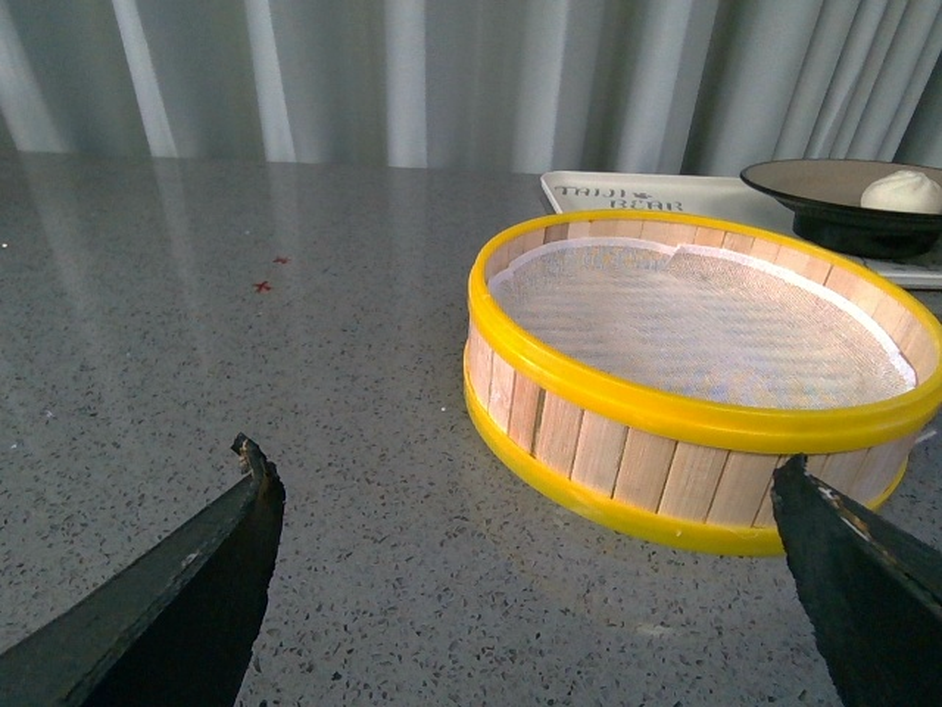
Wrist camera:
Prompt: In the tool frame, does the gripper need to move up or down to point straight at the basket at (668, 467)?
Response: Shift down.

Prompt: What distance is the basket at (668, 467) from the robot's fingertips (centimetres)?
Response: That's about 13.2 cm.

